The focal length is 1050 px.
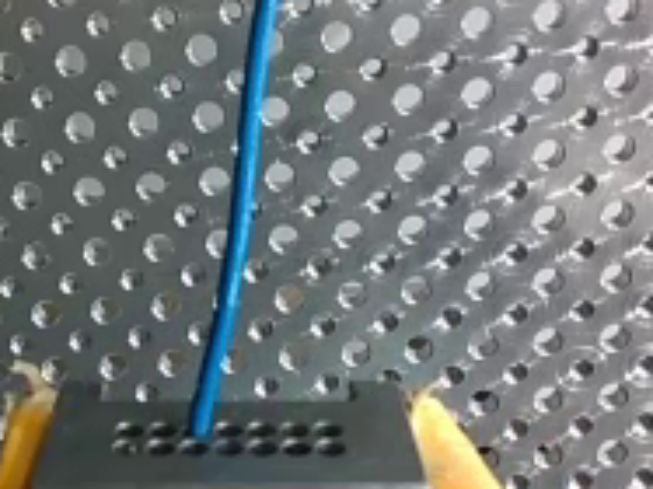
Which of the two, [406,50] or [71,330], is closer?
[406,50]

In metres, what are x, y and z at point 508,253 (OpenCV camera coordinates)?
(0.056, 0.003, 0.333)

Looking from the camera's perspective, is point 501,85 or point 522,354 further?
point 522,354

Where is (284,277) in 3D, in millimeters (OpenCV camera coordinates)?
(-13, 11, 333)

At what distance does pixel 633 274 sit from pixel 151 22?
16.5 cm

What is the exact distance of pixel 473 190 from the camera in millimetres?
327

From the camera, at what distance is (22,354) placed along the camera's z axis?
1.111 ft

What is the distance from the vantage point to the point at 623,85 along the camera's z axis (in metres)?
0.319

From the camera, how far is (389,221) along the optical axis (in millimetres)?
329

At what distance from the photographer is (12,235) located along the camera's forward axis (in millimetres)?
327

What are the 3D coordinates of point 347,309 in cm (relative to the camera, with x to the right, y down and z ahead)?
(0.7, 2.1, 33.7)

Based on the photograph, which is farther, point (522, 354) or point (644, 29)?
point (522, 354)

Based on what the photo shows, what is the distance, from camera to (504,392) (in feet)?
1.137

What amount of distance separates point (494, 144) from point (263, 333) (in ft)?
0.302

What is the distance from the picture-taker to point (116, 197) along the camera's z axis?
0.324 metres

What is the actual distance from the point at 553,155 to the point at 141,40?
0.418 feet

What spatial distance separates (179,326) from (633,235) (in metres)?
0.143

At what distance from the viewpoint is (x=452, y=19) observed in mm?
312

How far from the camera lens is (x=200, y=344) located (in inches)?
13.39

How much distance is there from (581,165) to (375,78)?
0.067 m

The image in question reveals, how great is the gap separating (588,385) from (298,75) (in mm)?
136
